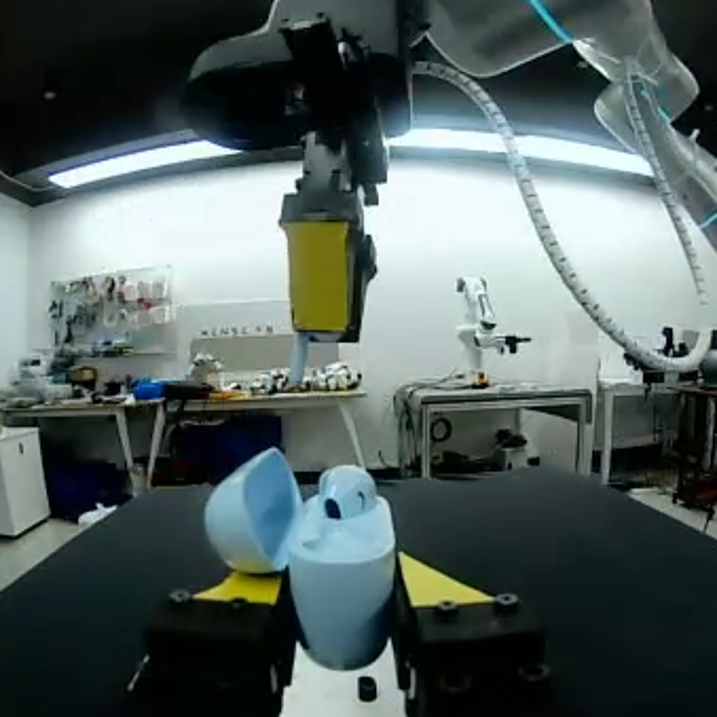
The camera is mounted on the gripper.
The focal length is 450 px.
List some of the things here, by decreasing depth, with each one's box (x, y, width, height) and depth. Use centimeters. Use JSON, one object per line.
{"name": "white pegboard", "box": [49, 266, 127, 89], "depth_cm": 300.9}
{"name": "white wireless earbud", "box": [317, 465, 59, 55], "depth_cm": 10.8}

